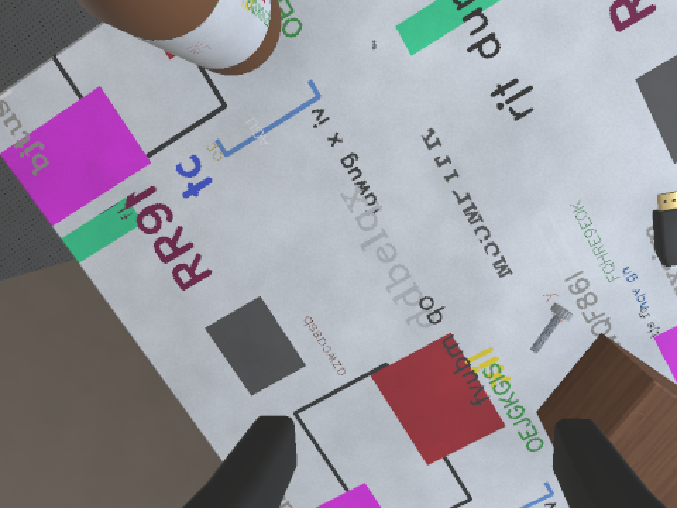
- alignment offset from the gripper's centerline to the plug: Right: 104 millimetres and up: 40 millimetres.
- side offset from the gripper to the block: Right: 82 millimetres.
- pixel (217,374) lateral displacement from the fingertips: Left: 98 millimetres.
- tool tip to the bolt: 111 millimetres.
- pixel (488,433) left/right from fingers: Right: 33 millimetres.
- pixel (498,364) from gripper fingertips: 110 millimetres.
